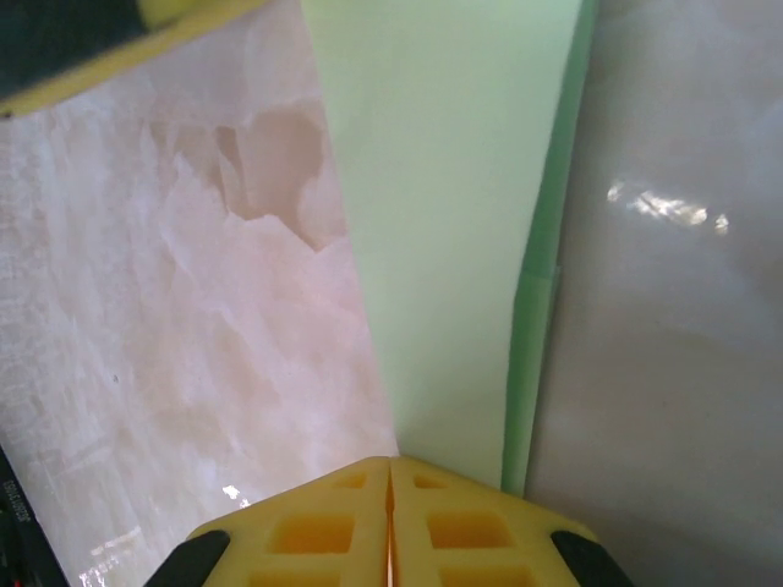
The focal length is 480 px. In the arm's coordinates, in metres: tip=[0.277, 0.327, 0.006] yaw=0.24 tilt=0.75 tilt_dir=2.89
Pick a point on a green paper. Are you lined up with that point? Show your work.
Green paper: pixel (442, 88)
Spot straight below the gripper: (395, 480)
Error right in the image ≈ 0.012 m
Error up in the image ≈ 0.070 m
Image right, in the arm's axes = (cos(yaw), sin(yaw)) = (cos(0.24), sin(0.24)) = (0.971, 0.238)
Image up, in the arm's axes = (-sin(yaw), cos(yaw)) = (-0.238, 0.971)
Move = error right × image right + error up × image up = 0.012 × (0.971, 0.238) + 0.070 × (-0.238, 0.971) = (-0.005, 0.071) m
New position = tip + move = (0.277, 0.327) + (-0.005, 0.071) = (0.272, 0.398) m
Distance to move = √((-0.005)² + 0.071²) = 0.071 m
Lined up (within 0.02 m)? 0.071 ≥ 0.02, so no
